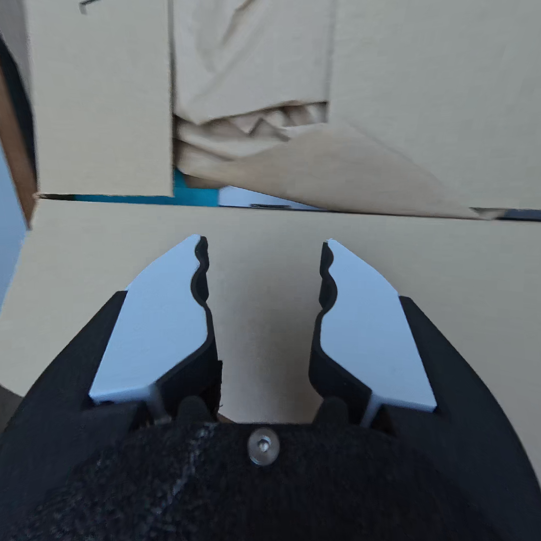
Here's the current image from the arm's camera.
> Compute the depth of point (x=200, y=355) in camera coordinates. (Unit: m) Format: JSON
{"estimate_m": 0.069}
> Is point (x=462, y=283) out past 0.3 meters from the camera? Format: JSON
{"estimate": false}
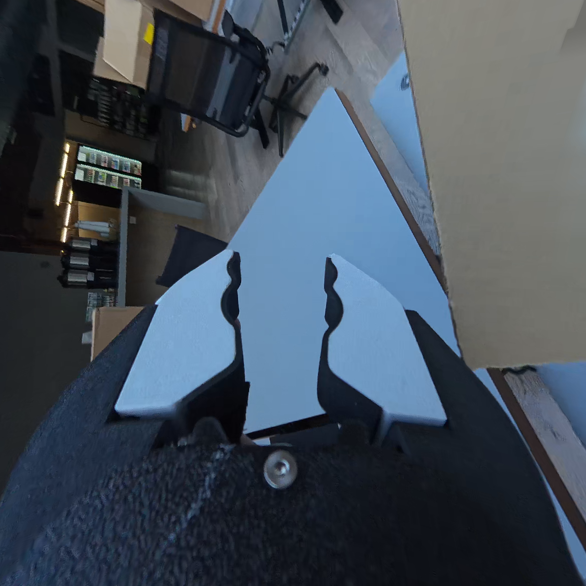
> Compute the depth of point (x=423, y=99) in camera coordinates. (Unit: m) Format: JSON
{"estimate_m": 0.151}
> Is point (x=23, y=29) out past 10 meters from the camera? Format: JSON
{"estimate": false}
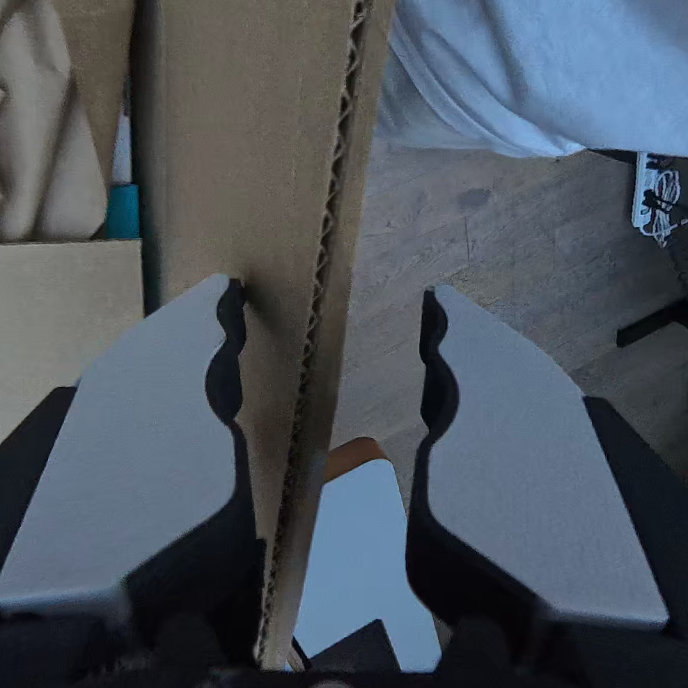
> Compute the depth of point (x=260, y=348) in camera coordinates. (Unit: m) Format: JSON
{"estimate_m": 0.134}
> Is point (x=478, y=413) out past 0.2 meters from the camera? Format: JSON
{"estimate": false}
